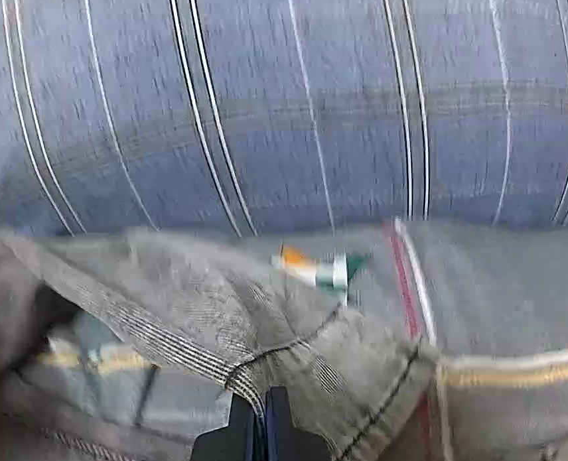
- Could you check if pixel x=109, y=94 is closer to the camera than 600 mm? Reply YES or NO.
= YES
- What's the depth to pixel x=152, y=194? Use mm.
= 346
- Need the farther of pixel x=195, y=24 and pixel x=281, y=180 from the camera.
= pixel x=281, y=180
